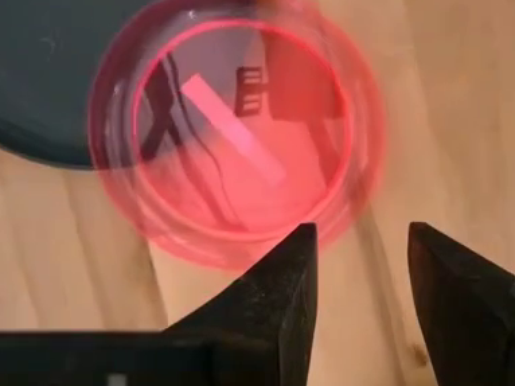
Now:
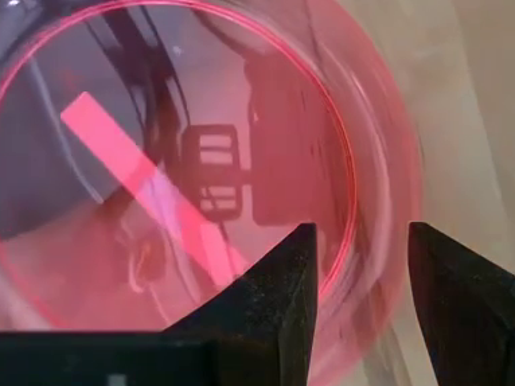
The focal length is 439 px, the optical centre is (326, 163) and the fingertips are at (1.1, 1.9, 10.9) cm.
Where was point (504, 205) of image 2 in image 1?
[435, 139]
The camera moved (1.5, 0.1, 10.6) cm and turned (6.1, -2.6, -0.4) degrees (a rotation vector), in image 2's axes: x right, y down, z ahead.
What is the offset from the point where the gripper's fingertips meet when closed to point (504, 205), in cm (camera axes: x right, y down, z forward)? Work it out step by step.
Same point in image 1: (435, 139)
Lens distortion: small
Without the rotation = (435, 139) rotated by (-6.1, 2.6, 0.4) degrees = (456, 187)
Shift in x = 456 - 504 = -48 px
Pixels from centre = 456 - 326 = 130 px
Depth = (focal length * move right - pixels from centre * move ahead) / shift = (439 * 1.5 - 130 * 10.6) / (-48) = (658.5 - 1378) / (-48) = -719.5 / (-48) = 15.0 cm
Right of the camera = (x - centre x) * depth / focal length = (504 - 326) * 15.0 / 439 = 6.1 cm
Down from the camera = (y - centre y) * depth / focal length = (205 - 163) * 15.0 / 439 = 1.4 cm
From the fingertips = (right, down, depth) - fingertips = (6.1, 1.4, 15.0) - (1.1, 1.9, 10.9) = (5.0, -0.5, 4.1) cm
Between the fingers? no
